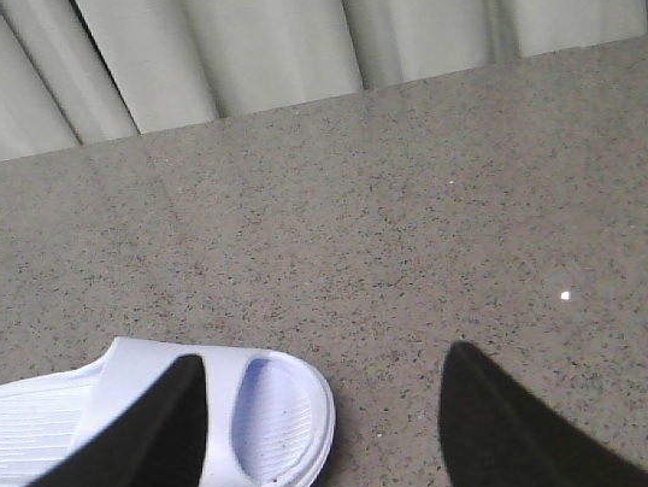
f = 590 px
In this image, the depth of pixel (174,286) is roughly 45.6 centimetres.
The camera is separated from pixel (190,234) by 50.4 centimetres.
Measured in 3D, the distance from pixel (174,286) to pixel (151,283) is 2.1 centimetres.
